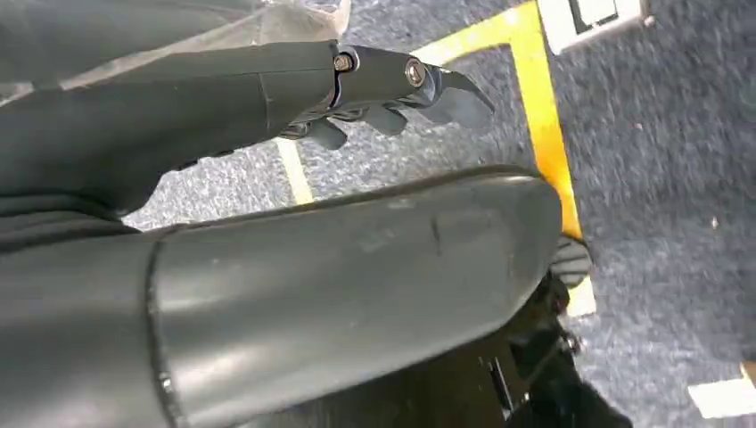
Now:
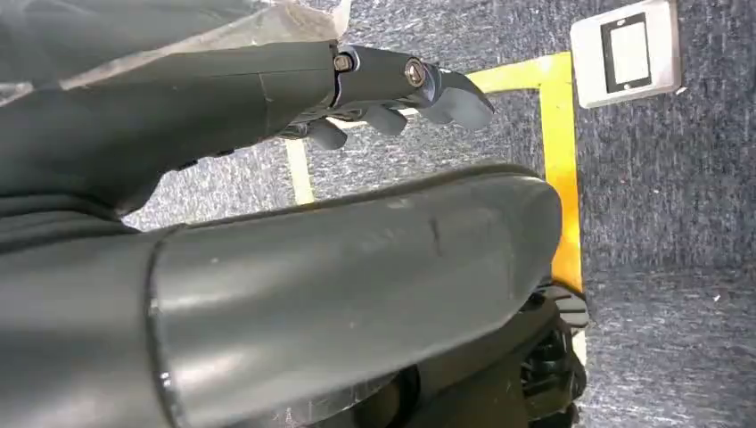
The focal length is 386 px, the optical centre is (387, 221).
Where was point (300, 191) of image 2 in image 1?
[296, 182]
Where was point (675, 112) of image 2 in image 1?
[646, 43]
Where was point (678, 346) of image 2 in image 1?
[683, 277]
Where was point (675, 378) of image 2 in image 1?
[685, 310]
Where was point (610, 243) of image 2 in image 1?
[602, 185]
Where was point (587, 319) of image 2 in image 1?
[591, 265]
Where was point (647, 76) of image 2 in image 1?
[614, 11]
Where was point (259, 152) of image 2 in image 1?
[252, 151]
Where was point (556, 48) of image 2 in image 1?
[522, 0]
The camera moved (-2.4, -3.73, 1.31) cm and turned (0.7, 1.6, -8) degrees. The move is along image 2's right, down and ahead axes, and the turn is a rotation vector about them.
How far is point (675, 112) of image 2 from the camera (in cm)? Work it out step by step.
In image 1: (646, 43)
Lens distortion: small
With the camera's turn undone = (646, 43) rotated by (-0.7, -1.6, 8) degrees = (651, 88)
Disparity in x = 651 - 675 = -24 px
Pixels from centre = 651 - 387 = 264 px
Depth = (focal length * move right - pixels from centre * move ahead) / disparity = (386 * (-2.4) - 264 * 1.31) / (-24) = (-926.4 - 345.84) / (-24) = -1272.24 / (-24) = 53.0 cm
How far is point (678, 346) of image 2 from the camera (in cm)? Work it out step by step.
In image 1: (683, 277)
Lens distortion: small
With the camera's turn undone = (683, 277) rotated by (-0.7, -1.6, 8) degrees = (656, 320)
Disparity in y = 320 - 346 = -26 px
Pixels from centre = 320 - 221 = 99 px
Depth = (focal length * move down - pixels from centre * move ahead) / disparity = (386 * (-3.73) - 99 * 1.31) / (-26) = (-1439.78 - 129.69) / (-26) = -1569.47 / (-26) = 60.4 cm
